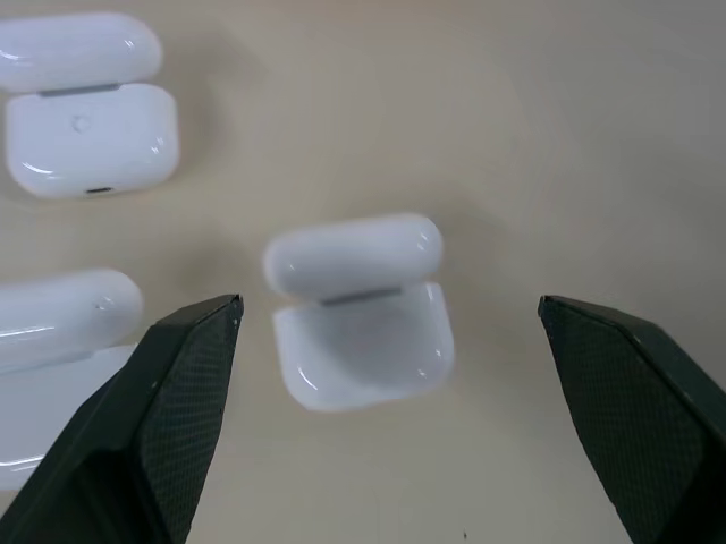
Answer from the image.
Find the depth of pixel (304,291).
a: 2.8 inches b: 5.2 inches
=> b
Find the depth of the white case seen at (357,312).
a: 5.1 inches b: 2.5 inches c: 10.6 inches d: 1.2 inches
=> a
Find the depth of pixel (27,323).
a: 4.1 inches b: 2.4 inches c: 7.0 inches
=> a
